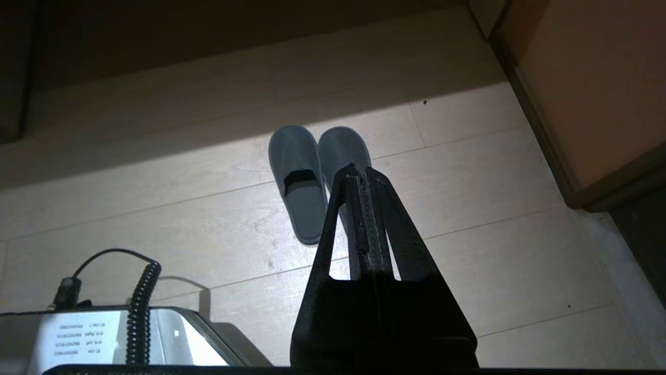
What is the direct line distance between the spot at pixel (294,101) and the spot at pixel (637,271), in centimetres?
About 79.6 centimeters.
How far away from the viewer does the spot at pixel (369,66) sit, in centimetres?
About 84.6 centimeters.
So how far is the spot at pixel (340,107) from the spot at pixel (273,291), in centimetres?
About 44.2 centimeters.
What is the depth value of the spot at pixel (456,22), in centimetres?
About 88.7 centimeters.
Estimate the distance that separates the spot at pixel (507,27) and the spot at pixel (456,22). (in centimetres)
About 14.7 centimeters.
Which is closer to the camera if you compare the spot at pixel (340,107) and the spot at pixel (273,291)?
The spot at pixel (273,291).
